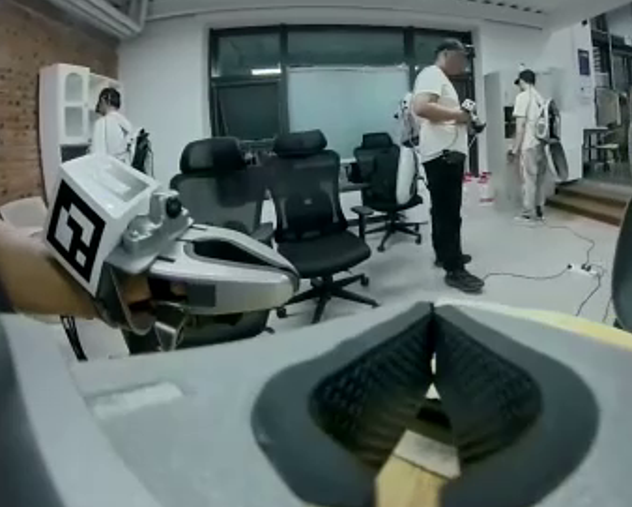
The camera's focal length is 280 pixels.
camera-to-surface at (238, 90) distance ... 3.34 m.
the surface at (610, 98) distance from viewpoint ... 2.45 m.
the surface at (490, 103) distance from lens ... 2.63 m.
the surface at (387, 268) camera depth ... 2.32 m.
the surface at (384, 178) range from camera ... 2.72 m.
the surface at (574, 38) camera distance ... 2.23 m.
